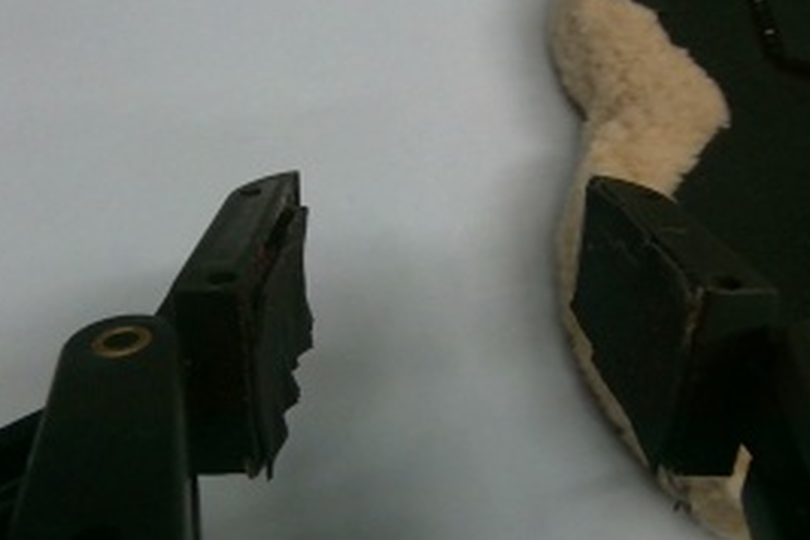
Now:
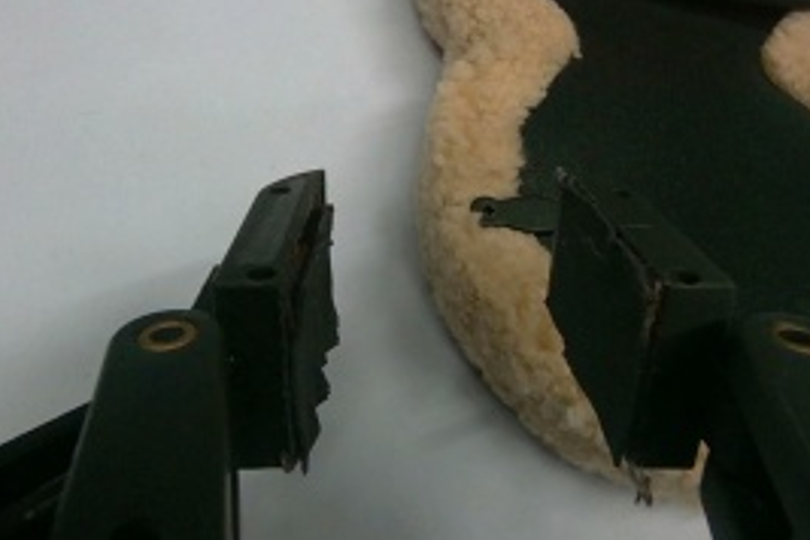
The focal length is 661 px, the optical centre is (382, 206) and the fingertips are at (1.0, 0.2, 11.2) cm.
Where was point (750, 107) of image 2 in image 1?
out of view
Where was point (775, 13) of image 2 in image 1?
out of view
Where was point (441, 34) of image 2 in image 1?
[584, 93]
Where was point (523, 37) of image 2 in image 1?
[675, 104]
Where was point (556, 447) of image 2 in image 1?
[699, 514]
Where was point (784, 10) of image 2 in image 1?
out of view
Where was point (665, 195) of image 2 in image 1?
out of view
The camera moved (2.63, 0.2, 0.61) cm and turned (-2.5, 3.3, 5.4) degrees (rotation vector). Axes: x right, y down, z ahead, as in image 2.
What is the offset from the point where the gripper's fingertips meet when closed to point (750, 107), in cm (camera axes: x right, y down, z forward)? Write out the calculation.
In image 1: out of view, so can't triangulate
Estimated depth ≈ 16.2 cm
Right of the camera = (x − centre x) × depth / focal length = (750 − 382) × 16.2 / 661 = 9.0 cm
Down from the camera = (y − centre y) × depth / focal length = (107 − 206) × 16.2 / 661 = -2.4 cm
Offset = (right, down, depth) − fingertips = (9.0, -2.4, 16.2) − (1.0, 0.2, 11.2) = (8.0, -2.6, 5.0) cm
Would the fingertips close on that exact spot? no
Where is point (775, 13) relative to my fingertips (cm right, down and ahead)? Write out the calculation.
In image 1: out of view, so can't triangulate
Estimated depth ≈ 18.1 cm
Right of the camera = (x − centre x) × depth / focal length = (775 − 382) × 18.1 / 661 = 10.8 cm
Down from the camera = (y − centre y) × depth / focal length = (13 − 206) × 18.1 / 661 = -5.3 cm
Offset = (right, down, depth) − fingertips = (10.8, -5.3, 18.1) − (1.0, 0.2, 11.2) = (9.8, -5.5, 6.9) cm
Would the fingertips close on that exact spot? no
